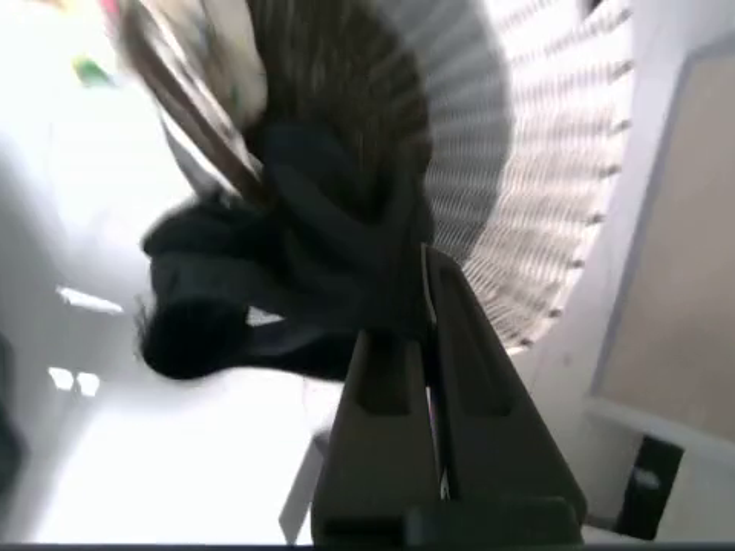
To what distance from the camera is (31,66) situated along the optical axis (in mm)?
631

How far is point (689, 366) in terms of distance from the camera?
2.962ft

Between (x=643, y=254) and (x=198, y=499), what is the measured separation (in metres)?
0.969

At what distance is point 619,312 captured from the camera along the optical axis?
1.053 metres

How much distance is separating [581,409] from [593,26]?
0.846 metres

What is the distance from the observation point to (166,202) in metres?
0.702

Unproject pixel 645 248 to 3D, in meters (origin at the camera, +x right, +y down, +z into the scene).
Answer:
(0.588, -0.057, 1.040)

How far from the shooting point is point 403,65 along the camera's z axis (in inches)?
25.36

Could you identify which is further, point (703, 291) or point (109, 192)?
point (703, 291)

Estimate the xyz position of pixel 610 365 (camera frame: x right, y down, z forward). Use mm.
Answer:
(509, 188, 1032)

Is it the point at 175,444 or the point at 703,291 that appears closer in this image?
the point at 175,444

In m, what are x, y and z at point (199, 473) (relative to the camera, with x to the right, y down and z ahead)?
(-0.254, 0.301, 0.753)

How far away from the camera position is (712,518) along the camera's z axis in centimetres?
89.2

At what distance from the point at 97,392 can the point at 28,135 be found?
0.351 meters

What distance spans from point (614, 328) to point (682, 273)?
173 millimetres

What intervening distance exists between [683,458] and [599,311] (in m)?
0.330

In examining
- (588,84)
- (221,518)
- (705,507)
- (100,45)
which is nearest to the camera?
(100,45)

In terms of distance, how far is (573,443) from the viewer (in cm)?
103.7

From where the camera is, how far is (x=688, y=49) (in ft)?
3.641

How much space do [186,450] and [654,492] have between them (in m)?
0.926

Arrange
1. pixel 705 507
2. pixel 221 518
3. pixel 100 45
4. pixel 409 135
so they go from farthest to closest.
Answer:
pixel 705 507, pixel 221 518, pixel 409 135, pixel 100 45

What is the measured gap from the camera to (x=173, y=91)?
0.249 meters

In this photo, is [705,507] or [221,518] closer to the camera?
[221,518]
